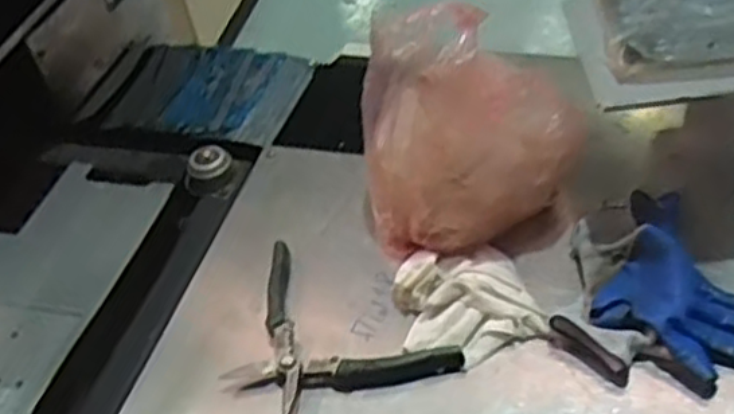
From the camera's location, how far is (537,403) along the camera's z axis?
699 mm

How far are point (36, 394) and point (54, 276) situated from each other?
13.4 cm

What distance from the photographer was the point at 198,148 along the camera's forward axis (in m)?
0.993

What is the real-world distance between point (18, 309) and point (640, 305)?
1.858 ft

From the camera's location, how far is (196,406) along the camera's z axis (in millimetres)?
735

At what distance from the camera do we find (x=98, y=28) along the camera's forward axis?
1.068 metres

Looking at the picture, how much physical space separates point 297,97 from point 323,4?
161.5cm

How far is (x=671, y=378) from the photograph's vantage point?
695mm

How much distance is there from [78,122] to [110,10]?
0.143 meters

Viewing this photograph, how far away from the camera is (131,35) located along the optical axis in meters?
1.099

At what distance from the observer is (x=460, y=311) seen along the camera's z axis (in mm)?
758

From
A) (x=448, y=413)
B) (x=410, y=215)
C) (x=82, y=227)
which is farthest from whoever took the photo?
(x=82, y=227)

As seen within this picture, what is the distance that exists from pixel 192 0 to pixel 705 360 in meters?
1.690

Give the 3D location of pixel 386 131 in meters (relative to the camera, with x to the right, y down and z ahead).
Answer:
(0.019, -0.070, 0.815)

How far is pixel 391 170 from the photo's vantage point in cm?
81.2

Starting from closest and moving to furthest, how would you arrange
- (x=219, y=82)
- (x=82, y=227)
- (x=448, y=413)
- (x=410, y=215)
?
(x=448, y=413)
(x=410, y=215)
(x=82, y=227)
(x=219, y=82)

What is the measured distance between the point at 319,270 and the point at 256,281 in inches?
2.32

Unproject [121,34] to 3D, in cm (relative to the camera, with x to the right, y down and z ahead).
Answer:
(-29.3, -20.7, 109.1)

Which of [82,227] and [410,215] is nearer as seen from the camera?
[410,215]

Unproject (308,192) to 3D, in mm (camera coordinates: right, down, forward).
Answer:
(-60, -14, 920)

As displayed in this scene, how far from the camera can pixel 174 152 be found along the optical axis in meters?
1.003

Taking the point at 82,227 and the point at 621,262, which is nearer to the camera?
the point at 621,262

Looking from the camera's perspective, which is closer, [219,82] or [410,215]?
[410,215]
